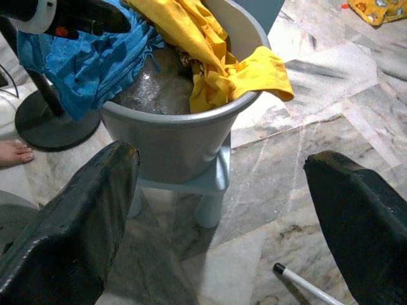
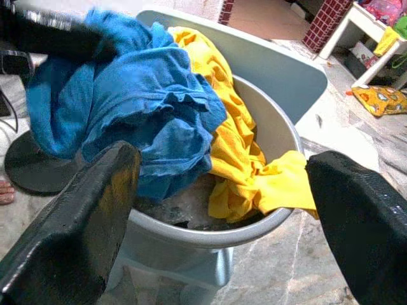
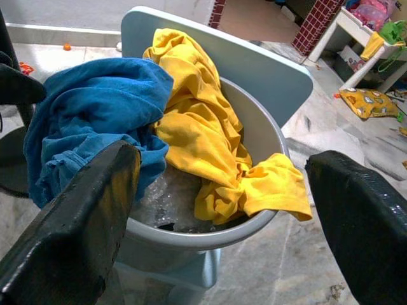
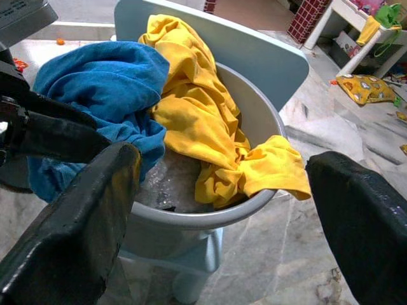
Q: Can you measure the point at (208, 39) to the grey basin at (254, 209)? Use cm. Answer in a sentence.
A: The distance of the point at (208, 39) from the grey basin at (254, 209) is about 34.0 cm.
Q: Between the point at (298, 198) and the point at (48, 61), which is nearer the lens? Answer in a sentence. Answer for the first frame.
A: Comparing the point at (48, 61) and the point at (298, 198), the smaller distance from the camera belongs to the point at (48, 61).
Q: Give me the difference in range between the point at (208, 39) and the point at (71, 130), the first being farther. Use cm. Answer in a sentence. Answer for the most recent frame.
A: The difference in camera distance, the point at (208, 39) minus the point at (71, 130), is 32.6 cm.
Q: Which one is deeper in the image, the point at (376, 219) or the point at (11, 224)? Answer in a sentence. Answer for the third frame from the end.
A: Of the point at (11, 224) and the point at (376, 219), the camera is farther from the point at (11, 224).
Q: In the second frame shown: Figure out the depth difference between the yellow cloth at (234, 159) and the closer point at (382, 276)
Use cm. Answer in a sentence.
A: The depth of the yellow cloth at (234, 159) exceeds that of the point at (382, 276) by 29.8 cm.
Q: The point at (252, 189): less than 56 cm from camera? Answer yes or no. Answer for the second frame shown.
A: Yes
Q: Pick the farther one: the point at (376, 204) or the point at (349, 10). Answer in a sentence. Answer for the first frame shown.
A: Of the point at (376, 204) and the point at (349, 10), the one with the larger depth is the point at (349, 10).
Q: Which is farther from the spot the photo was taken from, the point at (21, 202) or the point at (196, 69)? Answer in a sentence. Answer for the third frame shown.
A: Between the point at (21, 202) and the point at (196, 69), the object deeper in the scene is the point at (21, 202).
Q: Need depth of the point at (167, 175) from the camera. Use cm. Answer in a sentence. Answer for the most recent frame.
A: From the lens, the point at (167, 175) is about 36.6 cm away.
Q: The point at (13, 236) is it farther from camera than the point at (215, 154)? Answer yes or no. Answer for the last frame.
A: Yes
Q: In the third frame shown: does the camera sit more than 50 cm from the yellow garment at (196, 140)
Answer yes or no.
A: No
